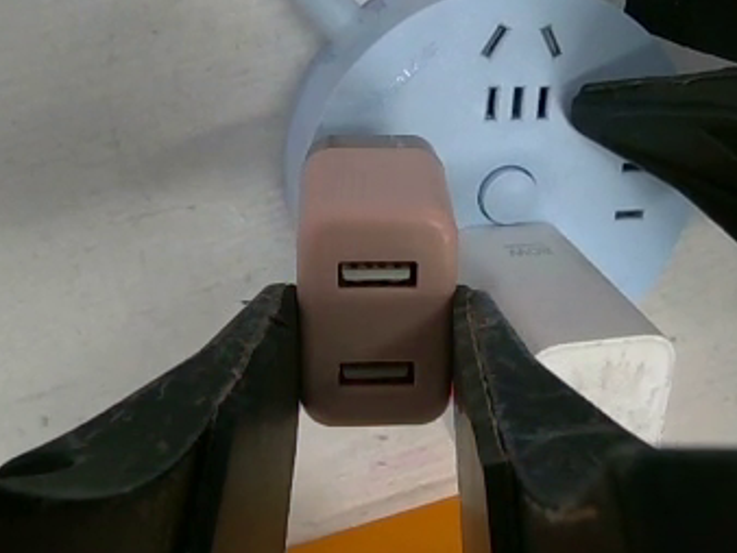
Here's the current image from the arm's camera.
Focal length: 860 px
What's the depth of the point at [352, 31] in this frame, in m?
Depth: 0.195 m.
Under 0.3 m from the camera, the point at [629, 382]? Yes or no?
yes
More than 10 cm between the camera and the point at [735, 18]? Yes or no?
yes
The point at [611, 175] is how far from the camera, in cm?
Close to 20.7 cm.
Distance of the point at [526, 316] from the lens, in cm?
16.6 cm, roughly.
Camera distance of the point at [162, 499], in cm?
Looks like 6.6 cm.
